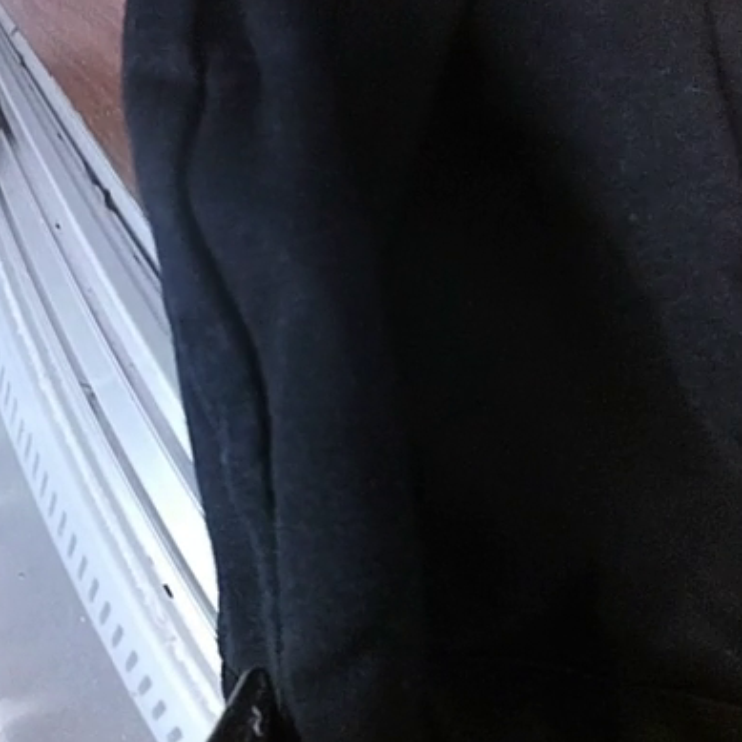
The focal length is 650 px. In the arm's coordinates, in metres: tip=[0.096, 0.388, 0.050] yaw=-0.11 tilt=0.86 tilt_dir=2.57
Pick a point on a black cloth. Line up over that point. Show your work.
Black cloth: at (466, 149)
Where the gripper would land: (437, 637)
Error right in the image ≈ 0.001 m
Error up in the image ≈ 0.089 m
Image right, in the arm's axes = (cos(yaw), sin(yaw)) = (cos(-0.11), sin(-0.11)) = (0.994, -0.110)
Image up, in the arm's axes = (-sin(yaw), cos(yaw)) = (0.110, 0.994)
Move = error right × image right + error up × image up = 0.001 × (0.994, -0.110) + 0.089 × (0.110, 0.994) = (0.011, 0.088) m
New position = tip + move = (0.096, 0.388) + (0.011, 0.088) = (0.107, 0.476) m
Length of the move = √(0.011² + 0.088²) = 0.089 m
Lined up already (within 0.02 m)? 0.089 ≥ 0.02, so no
